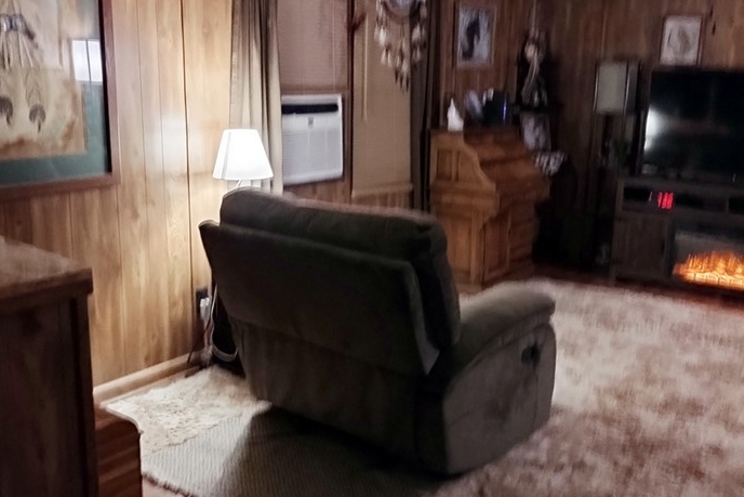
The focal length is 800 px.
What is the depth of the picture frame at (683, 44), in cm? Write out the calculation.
Edges: (681, 15), (681, 66)
Actual span ~ 36.3 cm
Apparent span = 66 - 15 = 51 px
Distance = focal length * actual span / apparent span = 800 * 36.3 / 51 = 569.4 cm
